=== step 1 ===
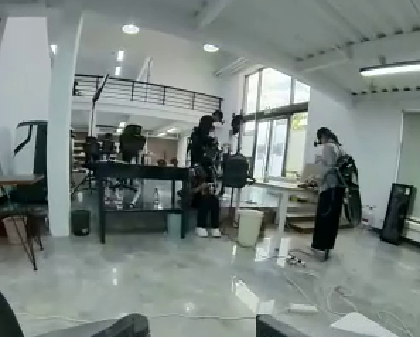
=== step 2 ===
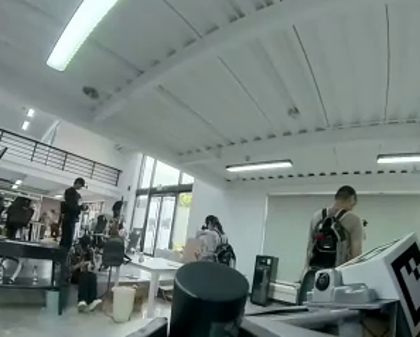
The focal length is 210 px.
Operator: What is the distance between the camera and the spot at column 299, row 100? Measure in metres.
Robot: 2.43
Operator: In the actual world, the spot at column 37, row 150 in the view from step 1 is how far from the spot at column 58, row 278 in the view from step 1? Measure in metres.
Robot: 1.71
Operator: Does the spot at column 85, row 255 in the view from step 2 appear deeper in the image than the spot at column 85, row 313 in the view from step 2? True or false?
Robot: True
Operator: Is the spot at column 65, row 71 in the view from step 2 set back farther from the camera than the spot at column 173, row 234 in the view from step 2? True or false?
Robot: False
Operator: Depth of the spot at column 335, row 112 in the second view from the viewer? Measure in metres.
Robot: 2.49
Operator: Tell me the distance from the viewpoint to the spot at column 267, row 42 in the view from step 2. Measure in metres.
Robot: 1.81
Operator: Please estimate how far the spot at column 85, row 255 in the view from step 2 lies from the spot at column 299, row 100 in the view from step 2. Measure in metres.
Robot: 3.43
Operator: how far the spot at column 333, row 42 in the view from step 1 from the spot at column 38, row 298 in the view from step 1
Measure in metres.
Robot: 4.38
